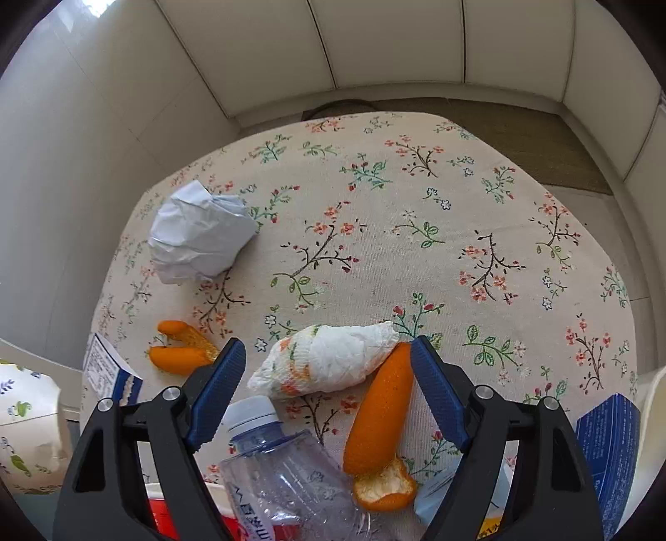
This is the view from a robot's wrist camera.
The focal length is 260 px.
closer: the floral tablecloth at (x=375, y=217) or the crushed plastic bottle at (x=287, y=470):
the crushed plastic bottle
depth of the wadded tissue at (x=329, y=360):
127 mm
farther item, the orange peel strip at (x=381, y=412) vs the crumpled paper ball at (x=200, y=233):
the crumpled paper ball
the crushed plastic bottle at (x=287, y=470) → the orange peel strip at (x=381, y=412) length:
55 mm
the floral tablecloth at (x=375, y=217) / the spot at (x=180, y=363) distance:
179 mm
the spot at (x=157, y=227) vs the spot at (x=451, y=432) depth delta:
80 mm
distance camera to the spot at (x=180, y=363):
156 mm
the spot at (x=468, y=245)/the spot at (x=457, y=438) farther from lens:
the spot at (x=468, y=245)
